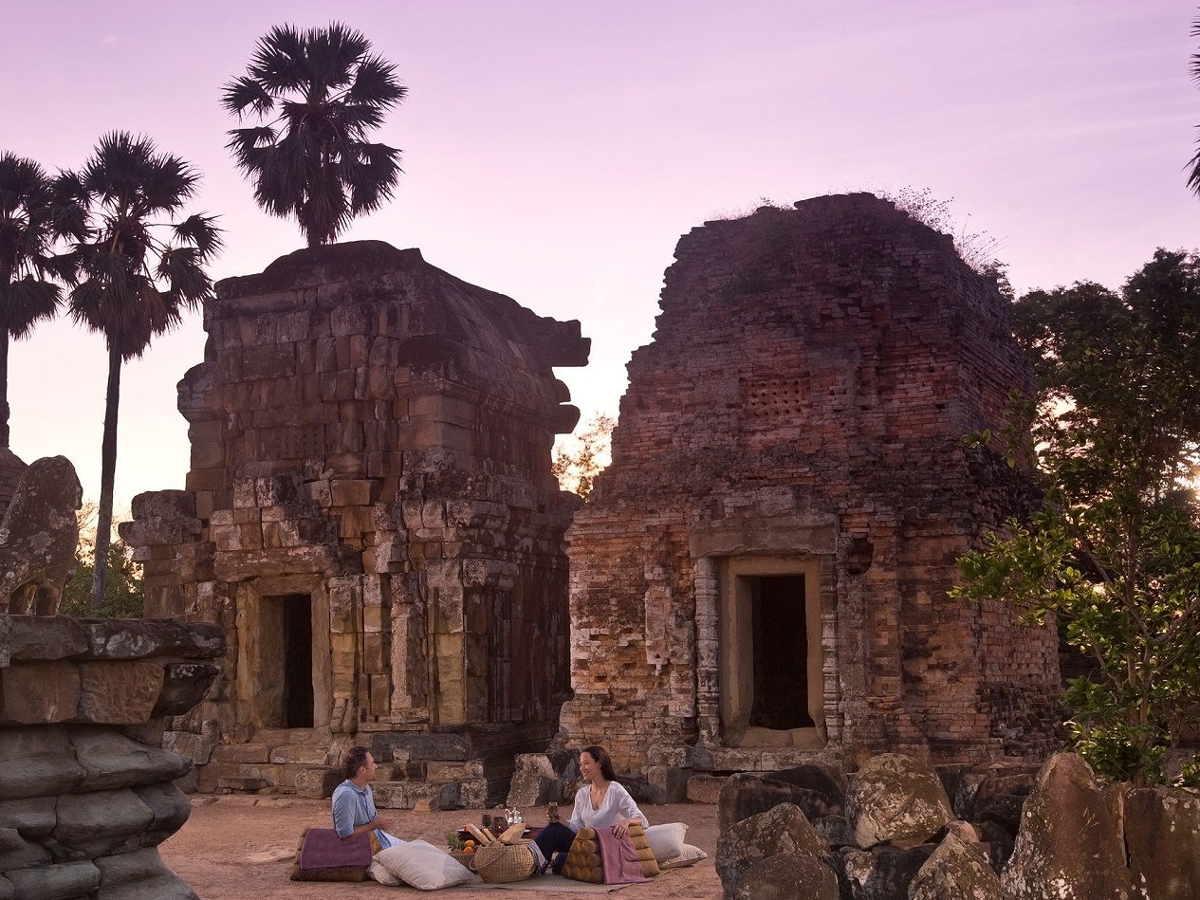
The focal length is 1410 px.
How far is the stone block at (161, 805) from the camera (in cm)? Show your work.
Edges: (155, 783), (172, 833)
Real size: about 22.8 cm
Size in pixels = sqrt((172 - 155)^2 + (833 - 783)^2) = 53 px
Depth = focal length * real size / size in pixels = 1410 * 22.8 / 53 = 606.6 cm
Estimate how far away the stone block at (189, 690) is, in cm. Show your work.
Edges: (151, 716), (219, 666)
Real size: about 36.2 cm
Size in pixels = sqrt((219 - 151)^2 + (716 - 666)^2) = 84 px
Depth = focal length * real size / size in pixels = 1410 * 36.2 / 84 = 607.6 cm
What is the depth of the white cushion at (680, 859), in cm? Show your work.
Edges: (660, 870), (700, 848)
Real size: about 34.3 cm
Size in pixels = sqrt((700 - 660)^2 + (870 - 848)^2) = 46 px
Depth = focal length * real size / size in pixels = 1410 * 34.3 / 46 = 1051.4 cm
